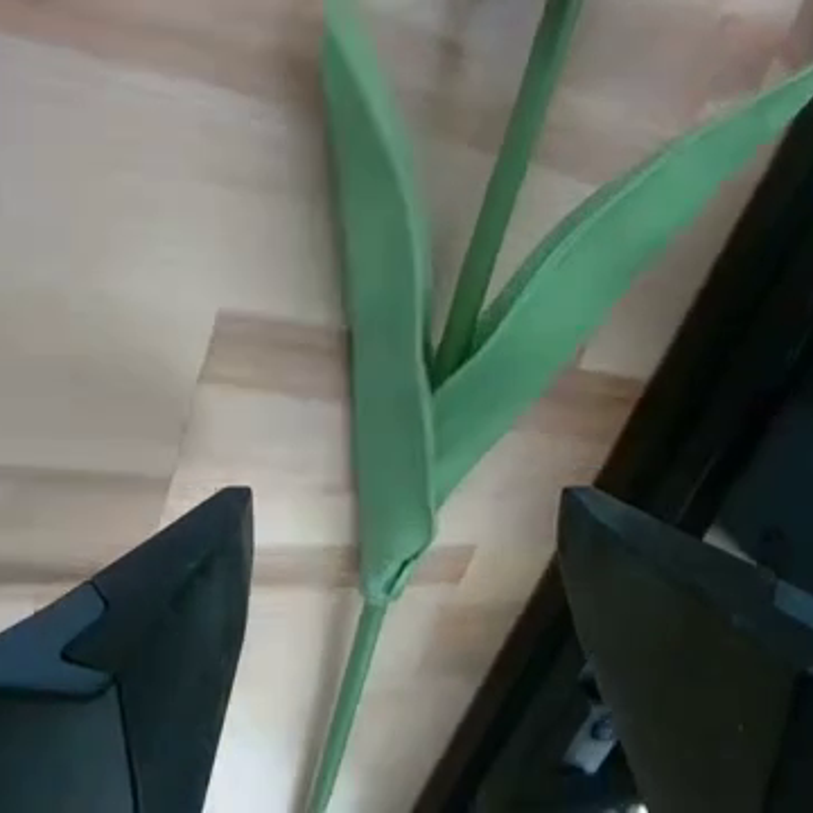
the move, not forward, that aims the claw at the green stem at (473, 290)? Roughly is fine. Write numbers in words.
Right by one centimetre, then up by three centimetres

